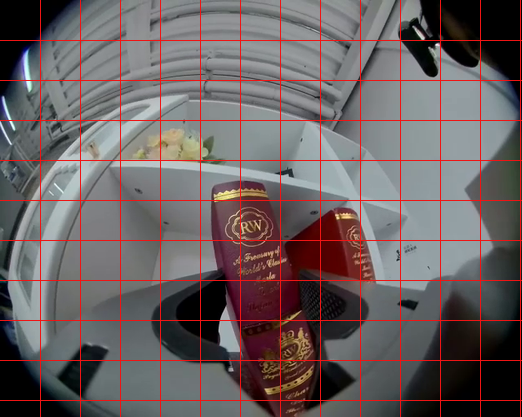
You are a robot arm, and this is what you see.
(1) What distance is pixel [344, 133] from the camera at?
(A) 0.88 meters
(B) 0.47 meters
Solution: A
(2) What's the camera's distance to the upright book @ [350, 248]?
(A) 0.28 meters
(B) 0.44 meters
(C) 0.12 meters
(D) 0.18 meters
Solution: C
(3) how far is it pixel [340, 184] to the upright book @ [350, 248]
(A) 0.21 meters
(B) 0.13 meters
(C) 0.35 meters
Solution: B
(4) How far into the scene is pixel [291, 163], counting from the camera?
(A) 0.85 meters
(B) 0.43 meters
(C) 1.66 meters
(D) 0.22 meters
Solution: B
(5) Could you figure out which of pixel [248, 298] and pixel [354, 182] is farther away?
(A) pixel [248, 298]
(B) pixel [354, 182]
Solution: B
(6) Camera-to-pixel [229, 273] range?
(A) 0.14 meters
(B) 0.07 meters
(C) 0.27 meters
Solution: B
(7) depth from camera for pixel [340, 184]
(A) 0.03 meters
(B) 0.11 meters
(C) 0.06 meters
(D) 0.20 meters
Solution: D
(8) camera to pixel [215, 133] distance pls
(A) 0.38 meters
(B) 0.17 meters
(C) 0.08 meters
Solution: A
